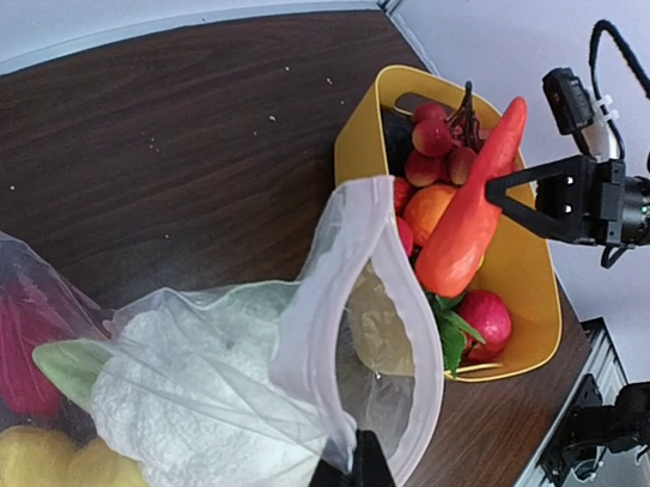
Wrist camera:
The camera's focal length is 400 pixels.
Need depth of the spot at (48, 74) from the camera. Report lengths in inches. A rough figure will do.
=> 13 inches
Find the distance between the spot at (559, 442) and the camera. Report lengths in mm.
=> 459 millimetres
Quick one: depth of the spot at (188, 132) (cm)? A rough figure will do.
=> 38 centimetres
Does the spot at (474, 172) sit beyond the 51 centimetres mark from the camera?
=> No
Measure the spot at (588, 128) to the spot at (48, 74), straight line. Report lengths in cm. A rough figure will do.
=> 51 centimetres
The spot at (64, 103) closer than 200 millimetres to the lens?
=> No
